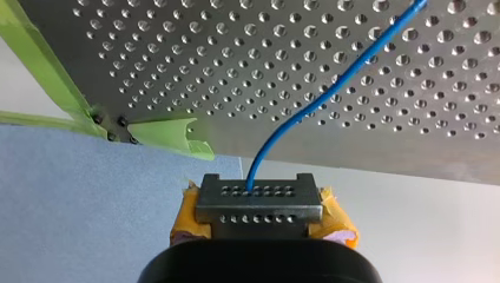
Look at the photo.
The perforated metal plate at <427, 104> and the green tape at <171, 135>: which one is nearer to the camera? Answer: perforated metal plate
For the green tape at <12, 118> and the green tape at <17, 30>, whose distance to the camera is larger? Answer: green tape at <12, 118>
